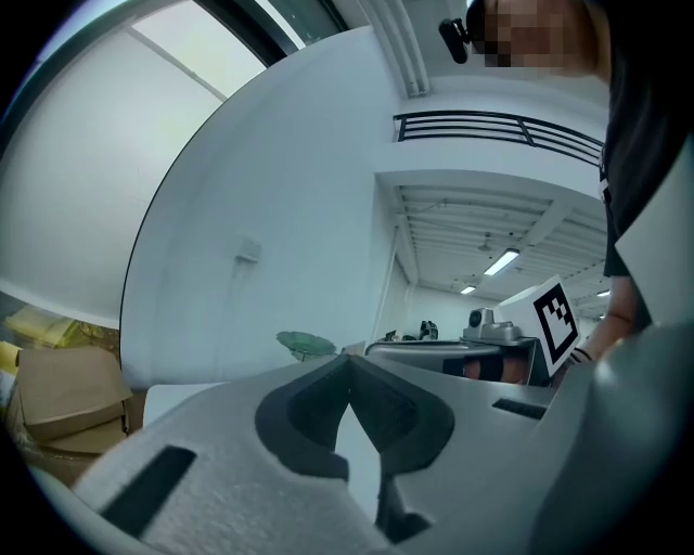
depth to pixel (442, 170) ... 4 feet
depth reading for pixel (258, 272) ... 2 feet
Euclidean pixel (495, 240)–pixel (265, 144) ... 10 feet
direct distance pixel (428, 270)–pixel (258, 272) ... 16 feet
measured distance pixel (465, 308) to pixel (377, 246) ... 16 feet
